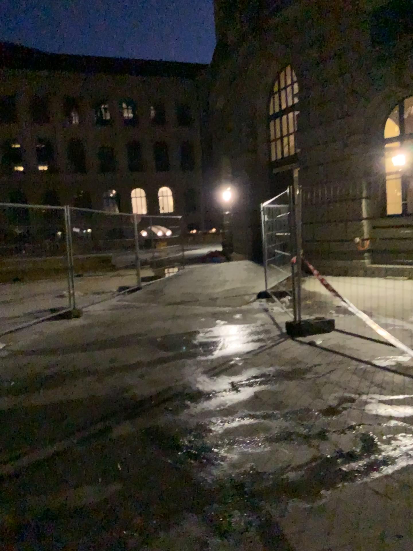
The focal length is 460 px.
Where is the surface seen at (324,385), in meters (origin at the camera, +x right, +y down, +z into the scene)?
(1.04, 1.01, 4.00)

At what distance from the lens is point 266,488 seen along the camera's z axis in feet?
8.20

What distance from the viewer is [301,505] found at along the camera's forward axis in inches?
91.9

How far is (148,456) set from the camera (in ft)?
9.54

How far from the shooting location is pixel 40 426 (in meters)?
3.43

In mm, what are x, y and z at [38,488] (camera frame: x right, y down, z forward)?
(-937, 1230, 2574)

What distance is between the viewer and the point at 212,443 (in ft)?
10.0

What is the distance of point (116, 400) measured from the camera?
3.89 metres

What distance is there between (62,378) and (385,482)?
3084 mm

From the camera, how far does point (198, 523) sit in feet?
7.36

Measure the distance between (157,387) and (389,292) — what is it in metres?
2.58

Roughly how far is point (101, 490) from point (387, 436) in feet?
6.06

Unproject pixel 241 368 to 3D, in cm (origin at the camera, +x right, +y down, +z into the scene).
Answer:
(35, 99, 460)

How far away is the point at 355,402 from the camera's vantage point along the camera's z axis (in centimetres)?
361

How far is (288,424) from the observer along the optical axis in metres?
3.29
